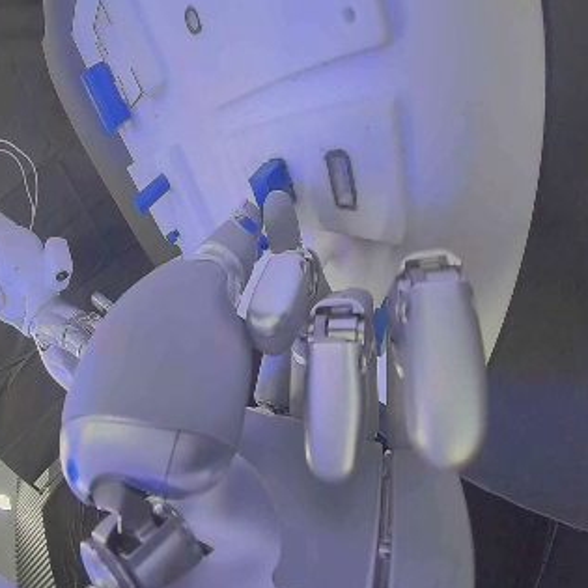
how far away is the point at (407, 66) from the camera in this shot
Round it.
7 cm.
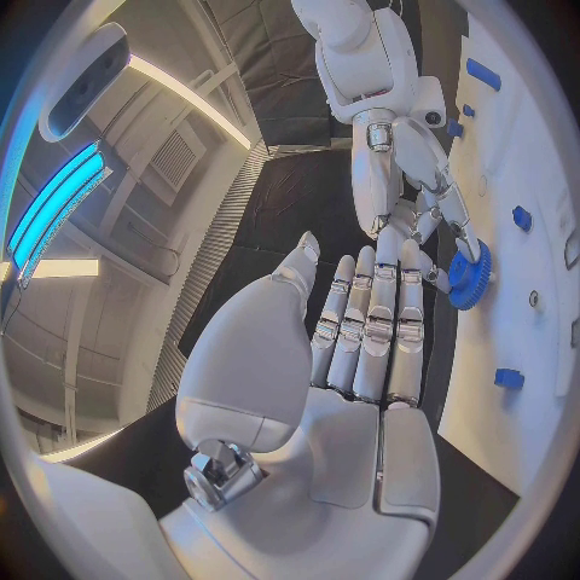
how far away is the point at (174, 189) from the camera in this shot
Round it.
149 cm.
